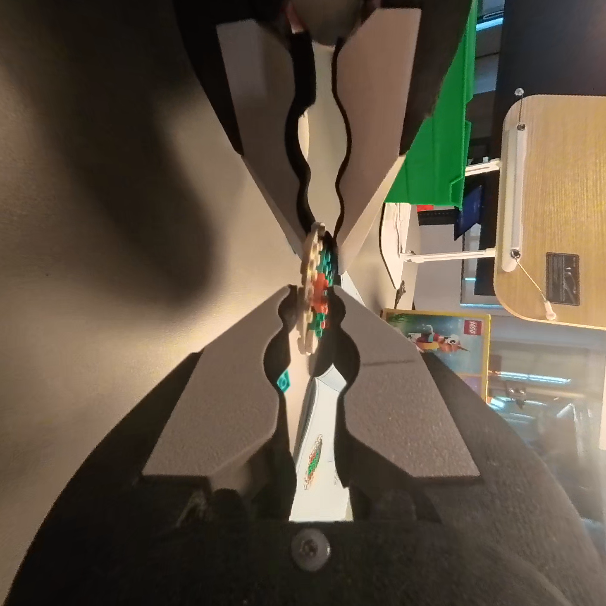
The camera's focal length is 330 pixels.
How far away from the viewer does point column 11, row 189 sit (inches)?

3.8 inches.

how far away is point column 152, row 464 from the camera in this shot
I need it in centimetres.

6.6 centimetres.

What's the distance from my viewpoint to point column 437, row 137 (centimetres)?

29.7 centimetres.

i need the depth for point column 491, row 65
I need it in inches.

90.6 inches.

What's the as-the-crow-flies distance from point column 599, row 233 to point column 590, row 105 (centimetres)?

19.9 centimetres.

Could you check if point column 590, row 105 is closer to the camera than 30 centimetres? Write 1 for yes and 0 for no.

0

